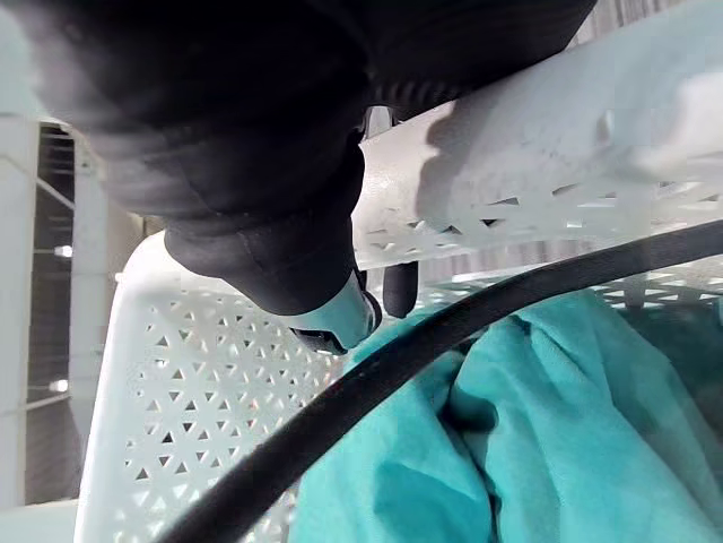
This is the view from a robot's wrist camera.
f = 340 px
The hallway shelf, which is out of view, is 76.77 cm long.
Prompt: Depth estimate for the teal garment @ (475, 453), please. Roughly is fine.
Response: approx. 11 centimetres

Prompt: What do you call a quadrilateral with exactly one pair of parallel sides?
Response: It is called a trapezoid, or a trapezium in British English.

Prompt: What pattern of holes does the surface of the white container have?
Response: Small triangular holes

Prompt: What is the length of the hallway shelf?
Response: 76.77 cm

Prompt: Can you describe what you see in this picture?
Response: A black robotic arm or gripper reaches over the rim of a white perforated basket holding crumpled teal fabric, with a black cable-like strip crossing in front.

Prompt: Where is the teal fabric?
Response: In the white plastic basket

